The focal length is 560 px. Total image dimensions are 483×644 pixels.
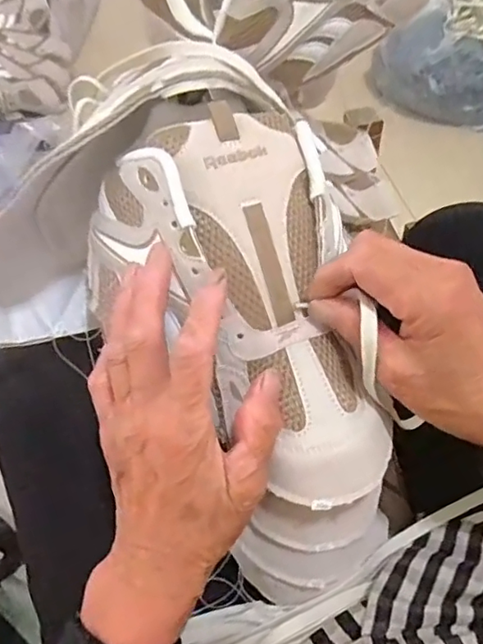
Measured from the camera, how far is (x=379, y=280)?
0.259m

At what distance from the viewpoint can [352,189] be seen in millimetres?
541

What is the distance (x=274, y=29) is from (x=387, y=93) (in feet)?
3.281

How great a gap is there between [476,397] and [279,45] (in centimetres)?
28.4

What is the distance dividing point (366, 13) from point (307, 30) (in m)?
0.063

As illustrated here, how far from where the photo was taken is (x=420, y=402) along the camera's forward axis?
26.5cm

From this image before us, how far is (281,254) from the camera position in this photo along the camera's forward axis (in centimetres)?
29.6

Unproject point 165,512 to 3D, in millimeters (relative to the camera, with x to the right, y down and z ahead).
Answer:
(-35, 89, 263)

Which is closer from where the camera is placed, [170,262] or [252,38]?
[170,262]

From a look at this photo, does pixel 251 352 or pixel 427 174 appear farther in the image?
pixel 427 174

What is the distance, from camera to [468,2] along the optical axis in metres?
1.183

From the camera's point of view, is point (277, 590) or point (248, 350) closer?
point (248, 350)

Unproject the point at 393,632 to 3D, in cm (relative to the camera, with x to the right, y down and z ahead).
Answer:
(8.2, 16.8, 29.6)

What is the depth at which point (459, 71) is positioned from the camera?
1.150m

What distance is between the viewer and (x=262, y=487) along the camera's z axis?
272 mm

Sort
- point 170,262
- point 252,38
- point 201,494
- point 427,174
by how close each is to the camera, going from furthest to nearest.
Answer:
point 427,174 > point 252,38 > point 170,262 > point 201,494

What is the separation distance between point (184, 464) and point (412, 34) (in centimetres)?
119.4

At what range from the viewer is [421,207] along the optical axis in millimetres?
1137

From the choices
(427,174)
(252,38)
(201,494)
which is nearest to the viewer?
(201,494)

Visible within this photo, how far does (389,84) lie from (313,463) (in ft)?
3.970

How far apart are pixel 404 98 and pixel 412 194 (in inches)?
9.26

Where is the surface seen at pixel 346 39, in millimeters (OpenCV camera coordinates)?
(83, -221, 436)

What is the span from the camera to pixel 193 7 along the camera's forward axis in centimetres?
40.9
